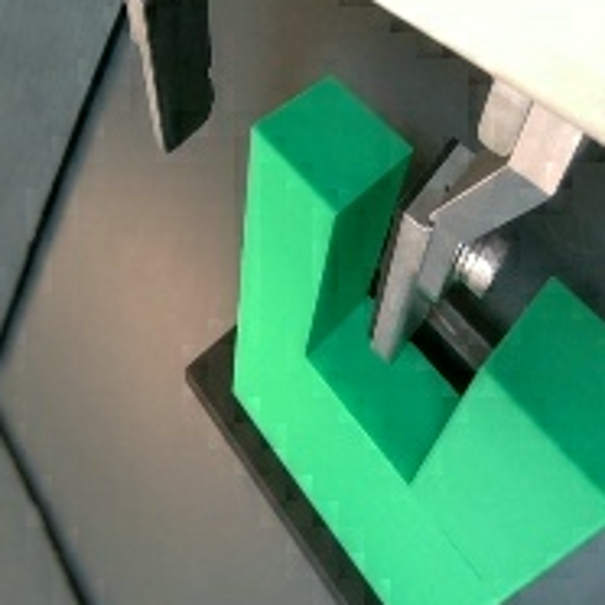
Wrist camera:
**Question:** I'm trying to tell which is farther from the camera, pixel (8, 248) or pixel (287, 395).
A. pixel (287, 395) B. pixel (8, 248)
**Answer:** B.

**Question:** Tell me the distance from the camera to pixel (200, 34).
A. 5.9 inches B. 3.0 inches
**Answer:** A.

**Question:** Find which of pixel (525, 294) and pixel (216, 499) lies farther from the camera.
A. pixel (525, 294) B. pixel (216, 499)
**Answer:** B.

**Question:** Distance between pixel (333, 443) and pixel (564, 216) please
A. 1.9 inches B. 3.9 inches
**Answer:** B.

